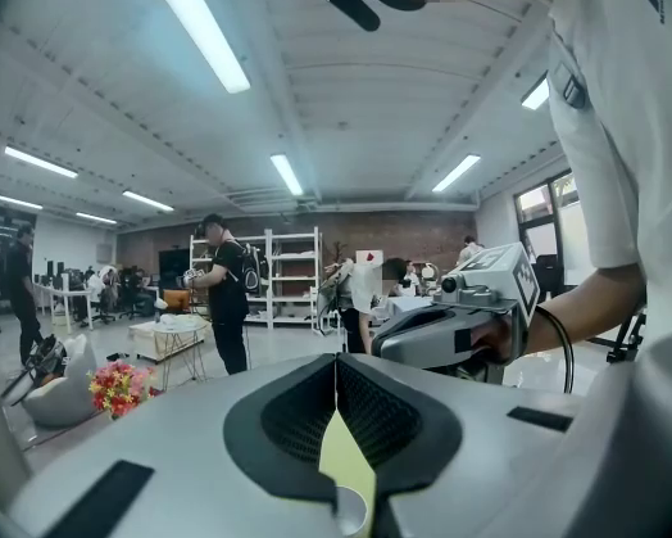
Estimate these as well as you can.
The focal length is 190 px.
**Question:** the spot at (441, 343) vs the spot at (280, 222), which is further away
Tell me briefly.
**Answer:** Looks like the spot at (280, 222).

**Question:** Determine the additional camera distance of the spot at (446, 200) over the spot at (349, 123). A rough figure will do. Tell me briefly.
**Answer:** Looks like 2.1 metres.

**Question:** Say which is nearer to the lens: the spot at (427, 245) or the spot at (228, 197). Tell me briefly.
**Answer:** The spot at (228, 197).

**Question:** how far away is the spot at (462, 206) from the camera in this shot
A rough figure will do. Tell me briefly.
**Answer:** It's about 4.1 metres away.

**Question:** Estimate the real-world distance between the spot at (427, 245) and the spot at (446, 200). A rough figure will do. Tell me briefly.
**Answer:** Approximately 1.2 metres.

